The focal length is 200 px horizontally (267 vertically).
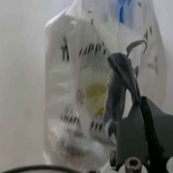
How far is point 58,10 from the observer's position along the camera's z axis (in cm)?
62.4

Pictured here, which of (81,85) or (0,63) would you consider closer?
(81,85)

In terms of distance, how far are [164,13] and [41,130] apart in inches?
17.83

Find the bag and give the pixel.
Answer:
(110,40)

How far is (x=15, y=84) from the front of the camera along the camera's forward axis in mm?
684

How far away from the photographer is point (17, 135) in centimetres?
69.3

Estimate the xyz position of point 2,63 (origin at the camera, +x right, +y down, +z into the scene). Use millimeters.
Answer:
(-261, -51, 694)

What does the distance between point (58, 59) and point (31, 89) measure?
13.5cm

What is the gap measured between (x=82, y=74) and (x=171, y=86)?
0.251 meters

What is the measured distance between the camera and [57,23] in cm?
56.4

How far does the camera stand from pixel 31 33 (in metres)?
0.656

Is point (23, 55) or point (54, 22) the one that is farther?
point (23, 55)

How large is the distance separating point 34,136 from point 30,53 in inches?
7.65

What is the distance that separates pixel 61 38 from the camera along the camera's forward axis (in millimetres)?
577

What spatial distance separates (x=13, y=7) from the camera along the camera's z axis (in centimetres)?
66.9

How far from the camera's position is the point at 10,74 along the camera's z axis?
2.255 ft

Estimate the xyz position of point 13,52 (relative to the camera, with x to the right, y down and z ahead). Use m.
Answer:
(-0.222, -0.078, 0.679)
